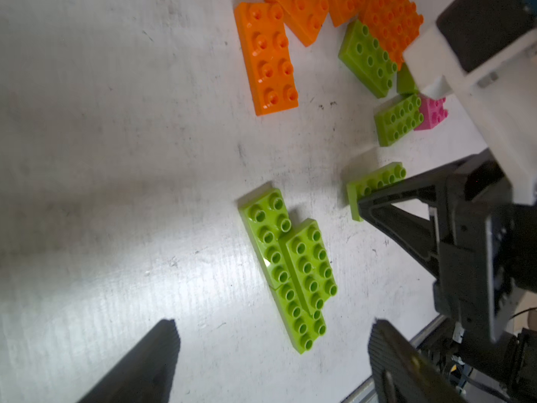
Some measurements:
Prompt: Could you work out how far sideways the hand has to go to line up with the small pink brick @ (432, 114) (inches)? Answer in JSON. Positive means right.
Response: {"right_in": 6.6}

Prompt: Project the fingertip-to-small pink brick @ (432, 114) vector onto the approach axis: how long is it (inches)? Answer in JSON.
Response: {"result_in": 8.3}

